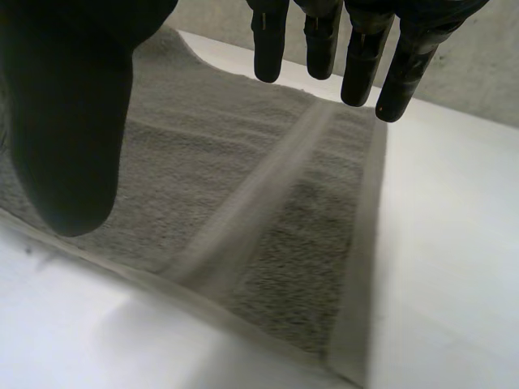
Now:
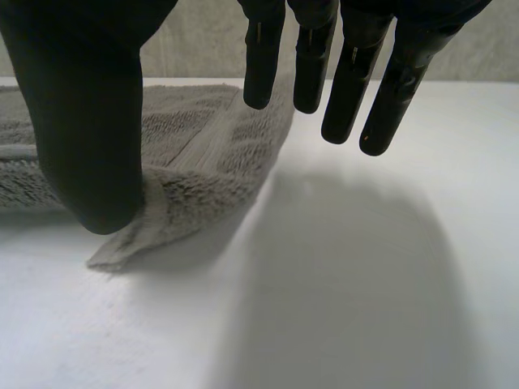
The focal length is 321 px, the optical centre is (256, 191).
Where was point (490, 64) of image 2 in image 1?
out of view
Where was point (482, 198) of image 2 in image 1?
out of view
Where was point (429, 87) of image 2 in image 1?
out of view
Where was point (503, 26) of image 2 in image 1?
out of view
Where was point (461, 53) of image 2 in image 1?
out of view
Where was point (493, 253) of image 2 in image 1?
out of view
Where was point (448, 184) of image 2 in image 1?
out of view
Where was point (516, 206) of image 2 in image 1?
out of view
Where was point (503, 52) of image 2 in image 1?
out of view
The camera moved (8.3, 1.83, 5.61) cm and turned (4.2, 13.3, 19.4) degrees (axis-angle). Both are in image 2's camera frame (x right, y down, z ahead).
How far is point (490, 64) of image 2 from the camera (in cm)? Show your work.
Match in image 1: out of view, so can't triangulate
Depth: about 52.8 cm
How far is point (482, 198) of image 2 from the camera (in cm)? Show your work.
Match in image 1: out of view, so can't triangulate
Depth: about 23.8 cm
